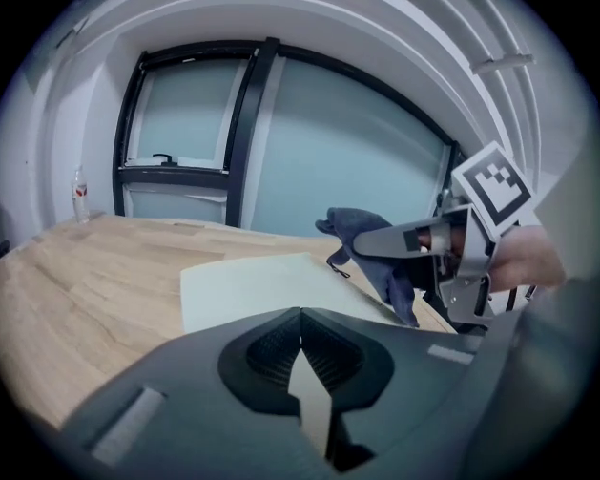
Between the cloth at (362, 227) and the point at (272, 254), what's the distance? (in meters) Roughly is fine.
0.28
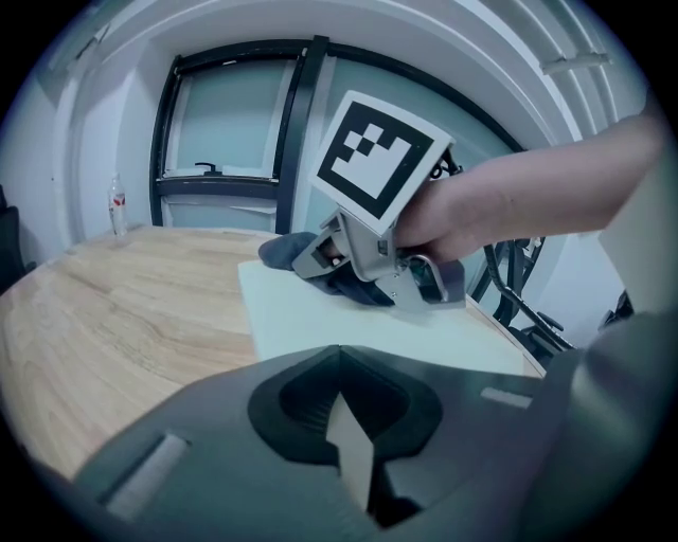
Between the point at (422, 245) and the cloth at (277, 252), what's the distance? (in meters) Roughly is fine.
0.16
